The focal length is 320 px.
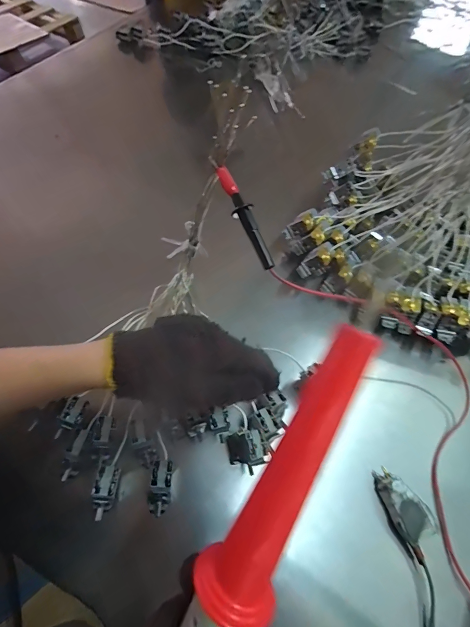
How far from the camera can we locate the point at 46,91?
0.89 meters

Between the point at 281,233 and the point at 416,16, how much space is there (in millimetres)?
1175

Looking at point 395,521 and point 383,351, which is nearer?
point 395,521

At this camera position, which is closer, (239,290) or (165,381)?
(165,381)

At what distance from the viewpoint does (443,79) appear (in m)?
1.10

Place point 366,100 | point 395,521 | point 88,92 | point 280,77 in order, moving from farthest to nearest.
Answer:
point 366,100 > point 88,92 > point 280,77 > point 395,521

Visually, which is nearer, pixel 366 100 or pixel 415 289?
pixel 415 289

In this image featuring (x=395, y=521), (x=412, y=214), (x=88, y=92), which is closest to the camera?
(x=395, y=521)

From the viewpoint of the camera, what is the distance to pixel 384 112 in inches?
47.33

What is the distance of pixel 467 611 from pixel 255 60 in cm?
115.6

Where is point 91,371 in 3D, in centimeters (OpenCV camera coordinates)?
(-13.5, 5.5, 30.5)

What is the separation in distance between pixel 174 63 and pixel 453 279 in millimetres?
1012

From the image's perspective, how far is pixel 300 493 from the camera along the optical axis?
159mm

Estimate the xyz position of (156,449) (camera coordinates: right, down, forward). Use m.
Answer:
(-0.092, 0.158, 0.376)

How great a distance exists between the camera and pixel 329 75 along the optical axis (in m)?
1.10

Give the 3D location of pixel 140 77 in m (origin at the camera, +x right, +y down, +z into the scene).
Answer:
(-0.300, -0.747, 1.023)

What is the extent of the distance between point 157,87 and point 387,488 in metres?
1.23

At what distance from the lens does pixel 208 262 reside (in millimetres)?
631

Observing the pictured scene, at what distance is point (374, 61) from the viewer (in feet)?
4.00

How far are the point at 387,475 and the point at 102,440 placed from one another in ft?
1.14

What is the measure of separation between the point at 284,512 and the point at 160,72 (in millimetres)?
1241

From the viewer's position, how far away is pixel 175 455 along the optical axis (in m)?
0.43

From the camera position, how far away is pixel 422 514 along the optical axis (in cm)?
38.4
